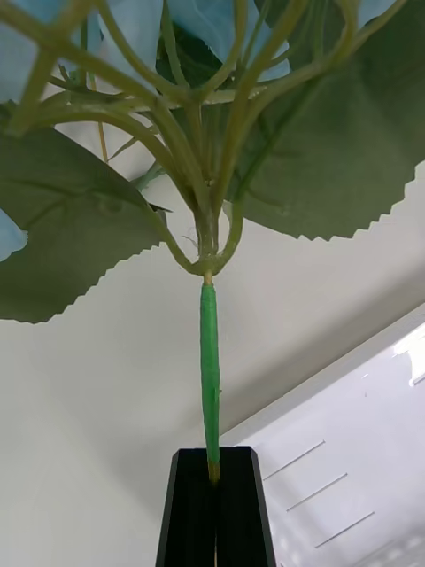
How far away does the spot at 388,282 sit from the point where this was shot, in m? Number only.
0.321

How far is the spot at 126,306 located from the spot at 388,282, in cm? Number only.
24.1

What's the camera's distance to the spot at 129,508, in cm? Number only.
35.2

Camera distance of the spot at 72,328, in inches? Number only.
12.2

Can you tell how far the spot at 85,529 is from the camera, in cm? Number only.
35.4

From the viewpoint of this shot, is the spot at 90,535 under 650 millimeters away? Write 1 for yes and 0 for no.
1

